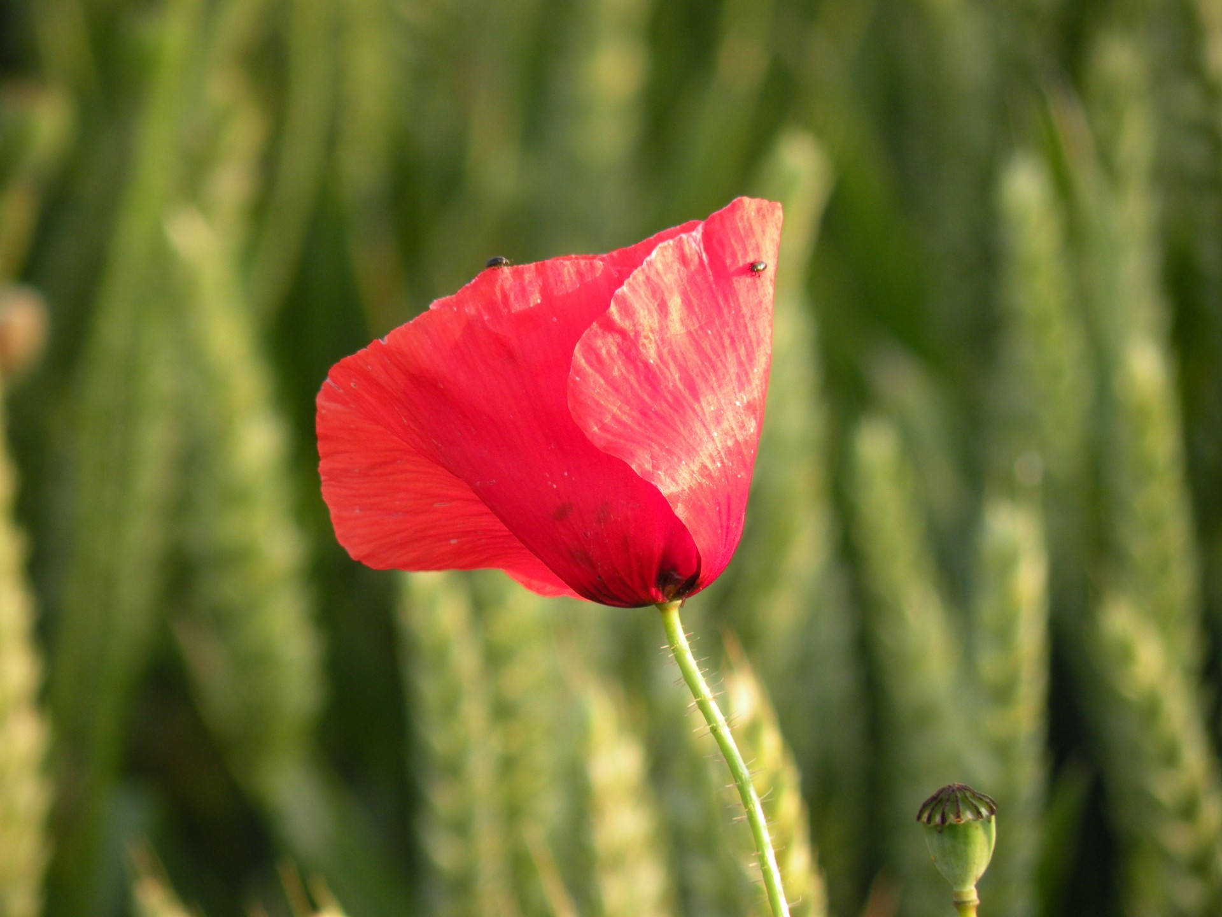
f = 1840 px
camera depth of the red flower at x=567, y=418 = 9 inches
the poppy petal at x=689, y=370 camera depth = 8 inches
the green seed pod distance from viewpoint = 8 inches
depth reading for the spot at pixel x=748, y=413 = 9 inches
estimated depth of the spot at pixel x=417, y=484 = 9 inches
